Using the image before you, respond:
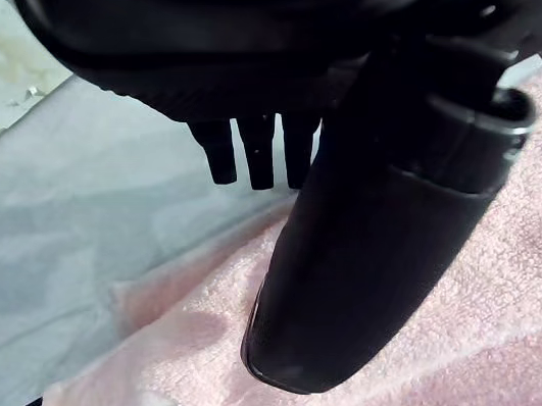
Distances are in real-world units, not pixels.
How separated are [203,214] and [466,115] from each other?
0.20 m

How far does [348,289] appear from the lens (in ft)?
0.19

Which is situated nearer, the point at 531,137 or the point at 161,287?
the point at 531,137

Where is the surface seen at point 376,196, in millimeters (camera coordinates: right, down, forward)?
(17, -1, 50)

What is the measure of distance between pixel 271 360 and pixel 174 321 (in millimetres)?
102

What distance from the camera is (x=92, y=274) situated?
0.24 metres

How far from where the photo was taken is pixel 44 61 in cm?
23.2

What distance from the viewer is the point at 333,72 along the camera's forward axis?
2.43 inches

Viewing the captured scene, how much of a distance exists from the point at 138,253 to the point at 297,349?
0.636 feet

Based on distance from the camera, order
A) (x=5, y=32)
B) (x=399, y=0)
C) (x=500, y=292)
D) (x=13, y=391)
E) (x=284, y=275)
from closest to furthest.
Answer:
(x=399, y=0) → (x=284, y=275) → (x=500, y=292) → (x=5, y=32) → (x=13, y=391)

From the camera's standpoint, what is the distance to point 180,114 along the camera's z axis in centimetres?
8.1

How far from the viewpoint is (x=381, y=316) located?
0.194 feet

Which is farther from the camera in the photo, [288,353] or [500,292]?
[500,292]

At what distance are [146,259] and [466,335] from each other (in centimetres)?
20.6

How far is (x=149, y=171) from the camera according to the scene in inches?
9.32

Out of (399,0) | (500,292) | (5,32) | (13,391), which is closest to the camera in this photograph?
(399,0)

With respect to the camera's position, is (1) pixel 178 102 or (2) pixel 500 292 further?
(2) pixel 500 292

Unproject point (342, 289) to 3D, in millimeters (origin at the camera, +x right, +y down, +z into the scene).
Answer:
(14, 17, 59)

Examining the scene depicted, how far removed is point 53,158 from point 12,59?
71 mm

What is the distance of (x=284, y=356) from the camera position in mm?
74

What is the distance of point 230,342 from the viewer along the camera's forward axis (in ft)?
0.50

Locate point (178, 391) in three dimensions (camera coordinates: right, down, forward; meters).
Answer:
(-0.045, 0.091, 0.149)

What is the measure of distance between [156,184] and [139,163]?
21mm
